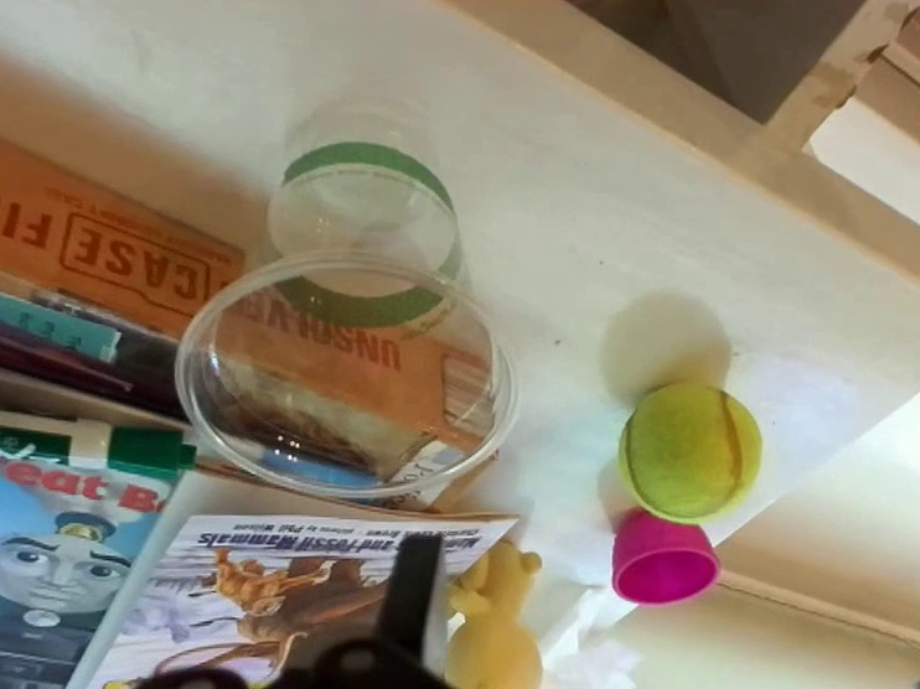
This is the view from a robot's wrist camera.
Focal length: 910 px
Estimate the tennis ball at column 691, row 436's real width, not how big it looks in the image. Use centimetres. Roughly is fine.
About 6 centimetres.
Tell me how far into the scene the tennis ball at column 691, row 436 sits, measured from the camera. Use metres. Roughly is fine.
About 0.38 metres.
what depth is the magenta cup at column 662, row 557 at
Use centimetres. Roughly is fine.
About 49 centimetres.
